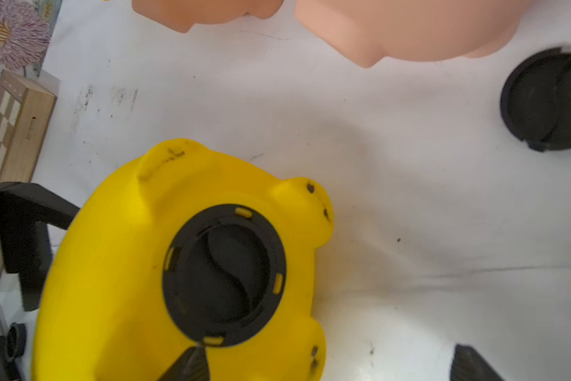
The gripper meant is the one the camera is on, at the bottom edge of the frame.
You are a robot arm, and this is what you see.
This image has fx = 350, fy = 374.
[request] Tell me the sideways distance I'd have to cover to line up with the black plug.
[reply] 3.7 cm to the left
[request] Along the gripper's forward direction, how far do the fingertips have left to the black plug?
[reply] ~3.4 cm
